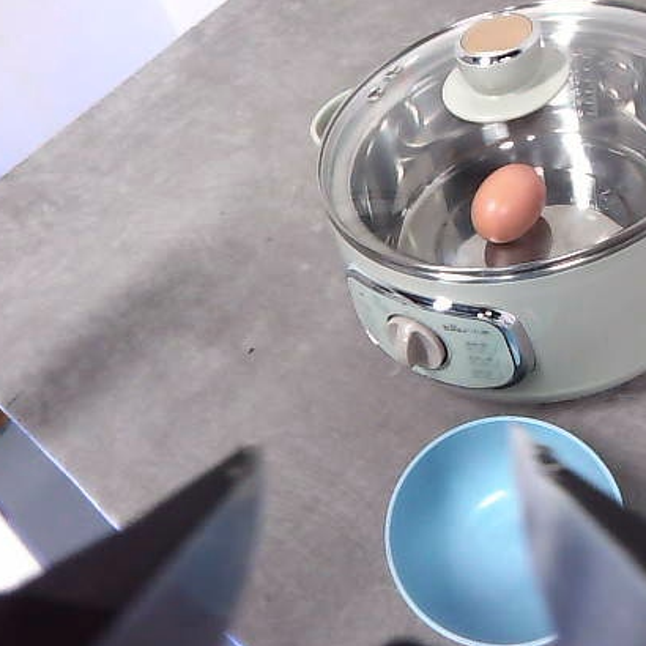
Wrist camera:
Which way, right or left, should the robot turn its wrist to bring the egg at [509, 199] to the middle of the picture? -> right
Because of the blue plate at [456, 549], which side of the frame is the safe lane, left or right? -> left
